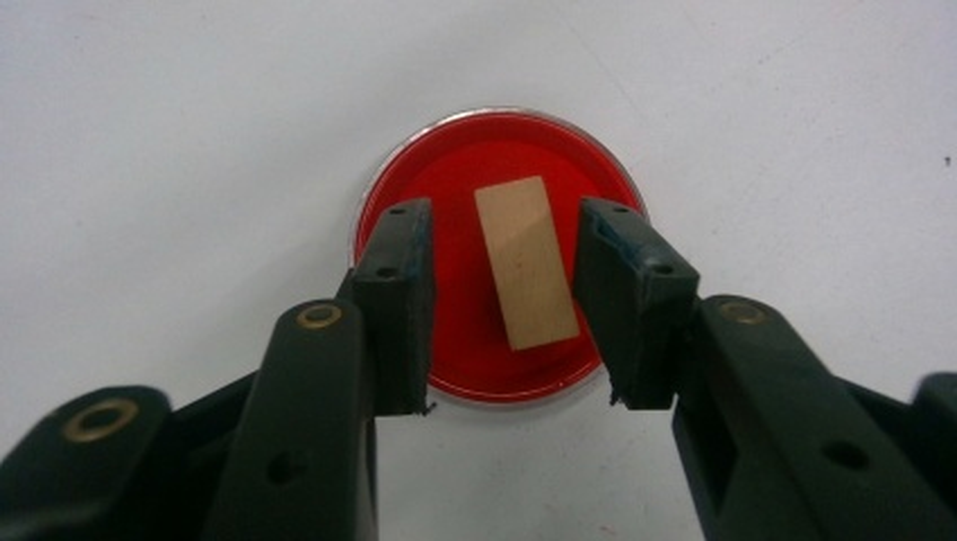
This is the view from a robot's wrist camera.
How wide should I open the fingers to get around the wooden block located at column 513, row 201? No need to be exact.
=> about 14 mm
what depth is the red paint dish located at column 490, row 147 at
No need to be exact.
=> about 132 mm
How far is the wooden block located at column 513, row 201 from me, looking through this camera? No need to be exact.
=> about 103 mm
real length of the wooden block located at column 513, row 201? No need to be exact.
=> about 35 mm
